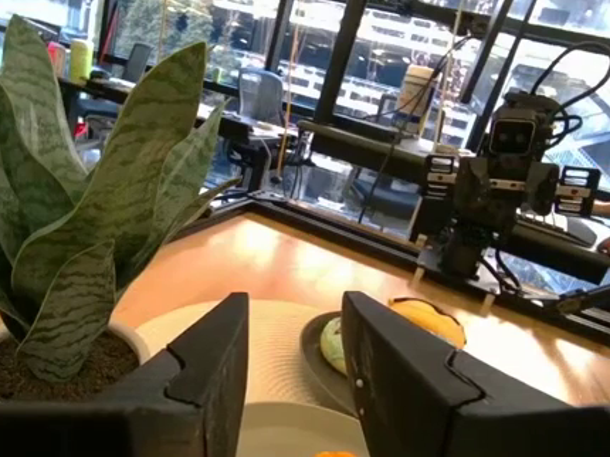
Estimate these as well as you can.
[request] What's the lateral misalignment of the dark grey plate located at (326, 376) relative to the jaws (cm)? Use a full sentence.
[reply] The side-to-side move that centers the gripper on the dark grey plate located at (326, 376) is 5.3 cm to the right.
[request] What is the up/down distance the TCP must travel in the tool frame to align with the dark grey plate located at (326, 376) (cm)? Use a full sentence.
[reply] In the end effector frame, the vertical misalignment between the approach axis and the dark grey plate located at (326, 376) is 20.9 cm down.
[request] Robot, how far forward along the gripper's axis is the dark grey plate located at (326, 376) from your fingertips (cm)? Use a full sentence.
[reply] Along the tool axis, the dark grey plate located at (326, 376) sits beyond the tool tip by 25.1 cm.
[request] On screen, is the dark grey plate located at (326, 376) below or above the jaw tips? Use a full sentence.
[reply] The dark grey plate located at (326, 376) appears below the jaw tips in the image.
